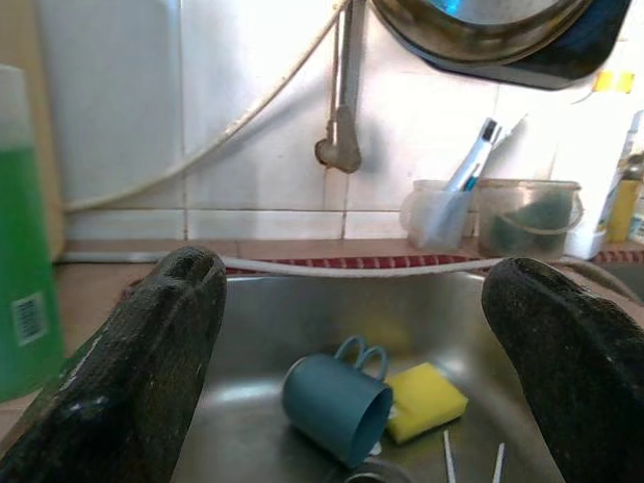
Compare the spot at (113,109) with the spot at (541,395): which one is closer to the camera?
spot at (541,395)
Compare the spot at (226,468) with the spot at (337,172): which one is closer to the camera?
spot at (226,468)
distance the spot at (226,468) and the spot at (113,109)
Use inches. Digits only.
14.5
